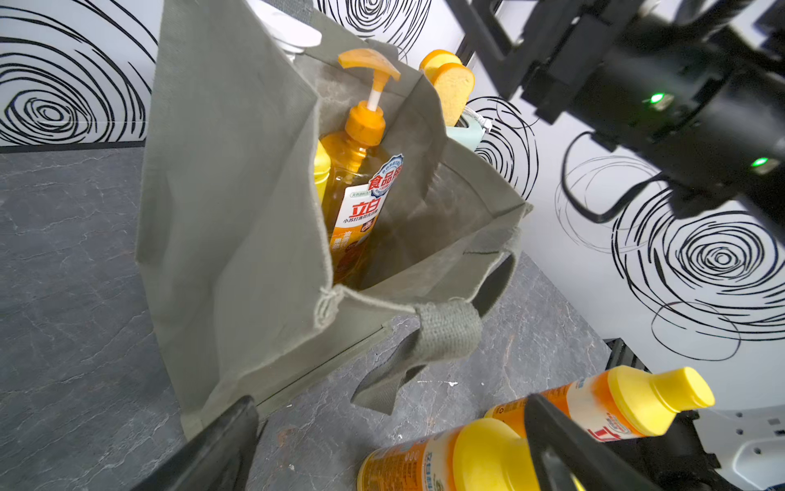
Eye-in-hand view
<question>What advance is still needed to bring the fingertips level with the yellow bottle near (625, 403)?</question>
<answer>94 mm.</answer>
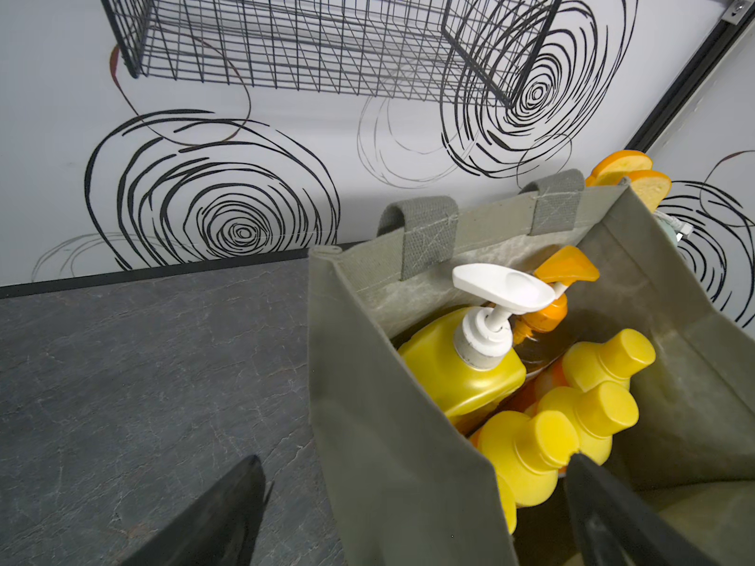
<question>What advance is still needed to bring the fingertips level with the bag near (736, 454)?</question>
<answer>69 mm.</answer>
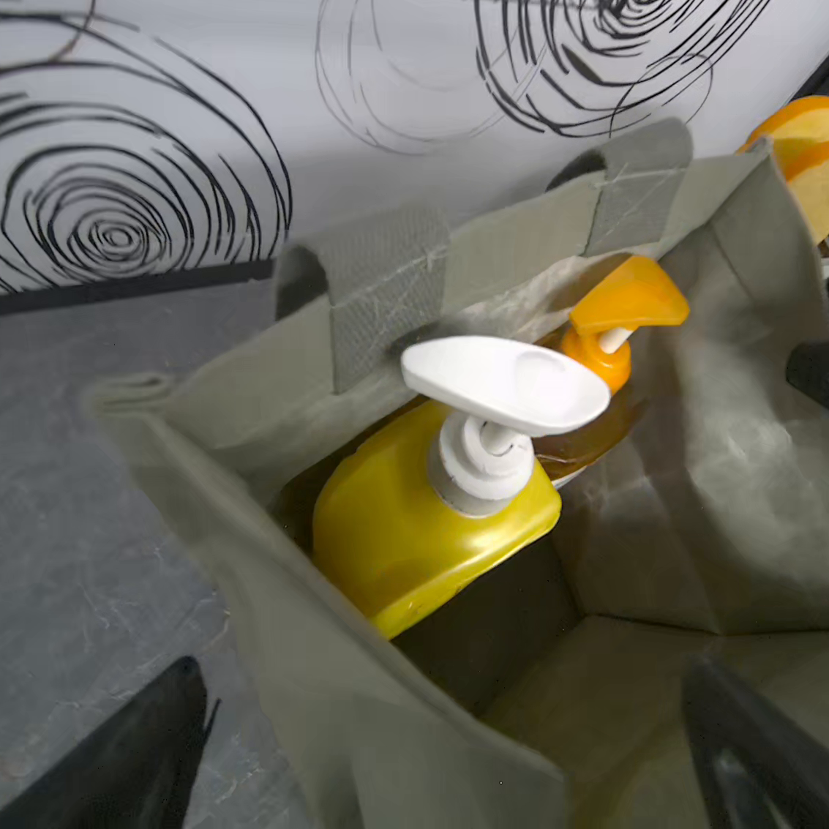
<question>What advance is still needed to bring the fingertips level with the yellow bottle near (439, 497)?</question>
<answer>82 mm.</answer>
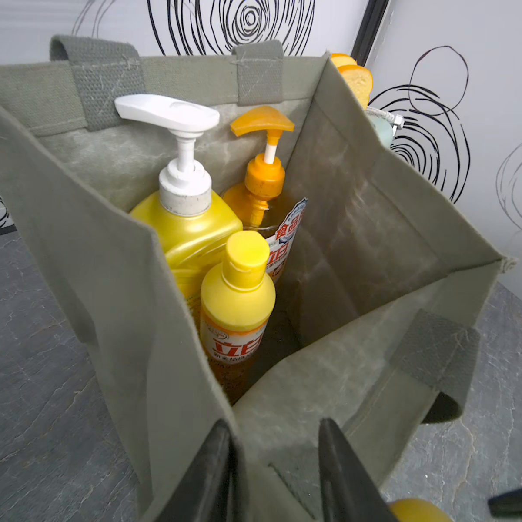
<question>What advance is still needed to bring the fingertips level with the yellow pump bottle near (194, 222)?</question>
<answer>136 mm.</answer>
